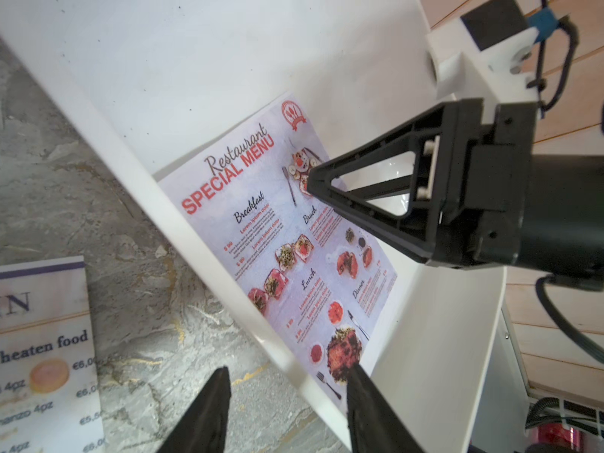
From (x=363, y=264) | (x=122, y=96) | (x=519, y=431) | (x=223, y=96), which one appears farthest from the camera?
(x=519, y=431)

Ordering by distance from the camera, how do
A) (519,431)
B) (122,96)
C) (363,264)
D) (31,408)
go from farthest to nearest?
(519,431), (363,264), (122,96), (31,408)

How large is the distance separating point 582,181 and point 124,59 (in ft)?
0.729

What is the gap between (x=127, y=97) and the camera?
0.131 m

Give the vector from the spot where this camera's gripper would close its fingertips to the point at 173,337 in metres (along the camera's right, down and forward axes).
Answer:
(-0.068, 0.007, 0.045)

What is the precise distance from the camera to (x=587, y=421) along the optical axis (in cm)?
42.2

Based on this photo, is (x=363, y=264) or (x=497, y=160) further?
(x=363, y=264)

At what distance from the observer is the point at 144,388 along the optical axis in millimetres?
128

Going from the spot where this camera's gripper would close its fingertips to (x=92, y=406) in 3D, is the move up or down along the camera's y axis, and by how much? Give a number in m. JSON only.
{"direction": "down", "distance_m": 0.028}

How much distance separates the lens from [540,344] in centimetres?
45.5

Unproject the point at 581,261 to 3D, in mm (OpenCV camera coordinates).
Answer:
(119, 14, 116)

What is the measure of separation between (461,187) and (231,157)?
0.426 feet

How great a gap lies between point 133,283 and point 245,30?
6.85 inches

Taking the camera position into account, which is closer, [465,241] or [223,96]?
[465,241]

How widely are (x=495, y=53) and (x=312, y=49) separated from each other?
130 mm

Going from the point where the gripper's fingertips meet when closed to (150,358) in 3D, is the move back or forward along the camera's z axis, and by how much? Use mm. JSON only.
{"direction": "forward", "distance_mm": 37}

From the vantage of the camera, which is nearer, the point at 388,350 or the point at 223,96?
the point at 223,96

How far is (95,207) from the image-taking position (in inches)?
4.82

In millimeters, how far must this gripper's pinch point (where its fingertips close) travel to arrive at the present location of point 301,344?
98

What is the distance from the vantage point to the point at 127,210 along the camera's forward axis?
131 millimetres

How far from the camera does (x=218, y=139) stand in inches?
6.34

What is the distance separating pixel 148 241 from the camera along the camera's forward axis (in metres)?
0.136

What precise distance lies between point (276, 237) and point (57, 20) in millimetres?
154

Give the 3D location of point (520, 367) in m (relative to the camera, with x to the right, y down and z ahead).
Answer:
(0.392, 0.238, 0.476)

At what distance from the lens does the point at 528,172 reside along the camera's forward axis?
0.357 ft

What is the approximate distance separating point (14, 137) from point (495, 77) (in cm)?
24.7

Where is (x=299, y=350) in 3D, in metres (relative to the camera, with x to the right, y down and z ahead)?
(-0.002, 0.086, 0.185)
